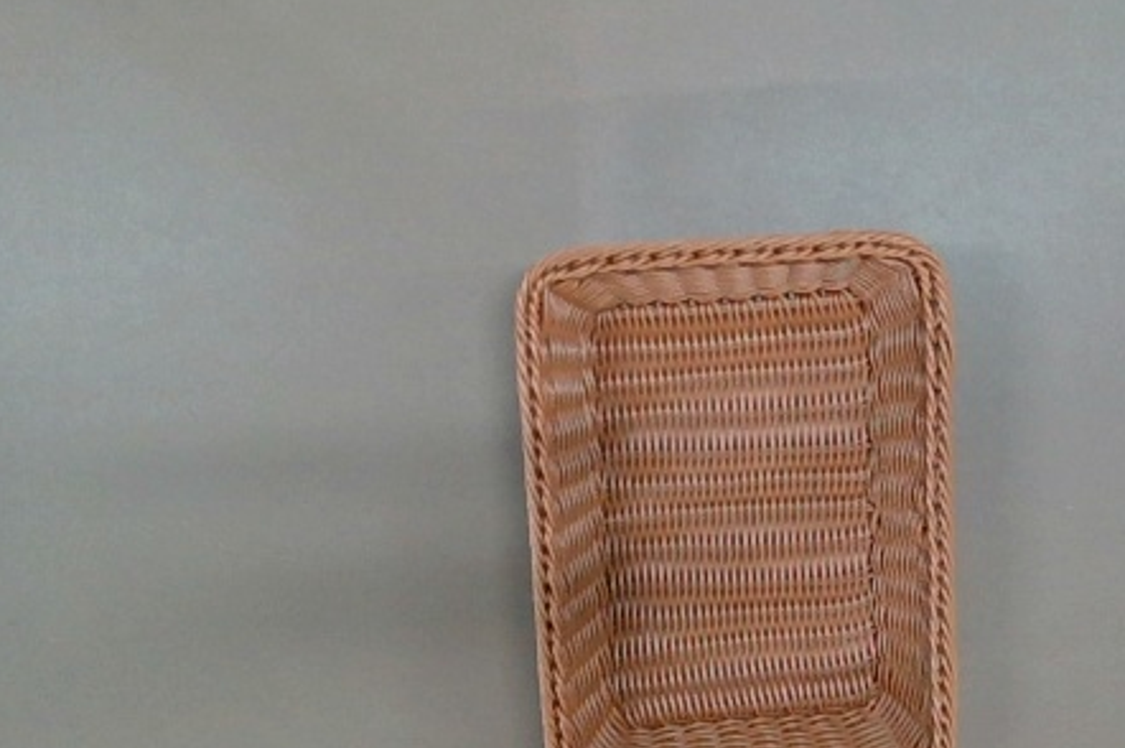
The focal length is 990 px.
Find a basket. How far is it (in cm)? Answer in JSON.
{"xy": [739, 398], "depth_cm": 60.9}
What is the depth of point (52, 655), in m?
0.638
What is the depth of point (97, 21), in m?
0.589
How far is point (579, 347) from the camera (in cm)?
60.0
